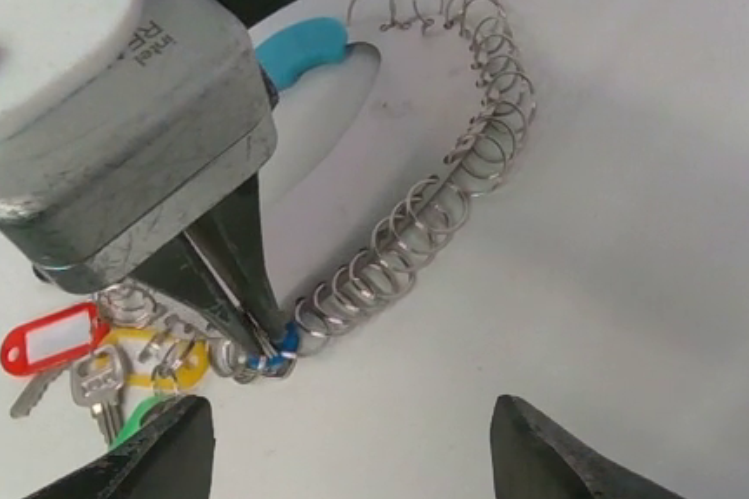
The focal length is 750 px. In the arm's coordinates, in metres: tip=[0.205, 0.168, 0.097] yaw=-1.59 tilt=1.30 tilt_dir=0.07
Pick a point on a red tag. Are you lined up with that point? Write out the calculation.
Red tag: pixel (47, 341)
Spot straight below the gripper: (450, 491)
Offset right in the picture ≈ -0.161 m
Offset up in the picture ≈ 0.069 m
Picture right, in the arm's axes = (cos(yaw), sin(yaw)) = (cos(-1.59), sin(-1.59)) = (-0.019, -1.000)
Picture up, in the arm's axes = (-sin(yaw), cos(yaw)) = (1.000, -0.019)
Move = offset right * picture right + offset up * picture up = -0.161 * (-0.019, -1.000) + 0.069 * (1.000, -0.019) = (0.072, 0.160) m
New position = tip + move = (0.205, 0.168) + (0.072, 0.160) = (0.277, 0.328) m
Distance to move = sqrt(0.072^2 + 0.160^2) = 0.175 m
Lined up (within 0.02 m)? 0.175 >= 0.02, so no
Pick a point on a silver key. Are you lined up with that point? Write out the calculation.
Silver key: pixel (99, 374)
Spot straight below the gripper: (450, 491)
Offset right in the picture ≈ -0.135 m
Offset up in the picture ≈ 0.052 m
Picture right, in the arm's axes = (cos(yaw), sin(yaw)) = (cos(-1.59), sin(-1.59)) = (-0.019, -1.000)
Picture up, in the arm's axes = (-sin(yaw), cos(yaw)) = (1.000, -0.019)
Move = offset right * picture right + offset up * picture up = -0.135 * (-0.019, -1.000) + 0.052 * (1.000, -0.019) = (0.055, 0.134) m
New position = tip + move = (0.205, 0.168) + (0.055, 0.134) = (0.260, 0.302) m
Distance to move = sqrt(0.055^2 + 0.134^2) = 0.145 m
Lined up (within 0.02 m)? 0.145 >= 0.02, so no
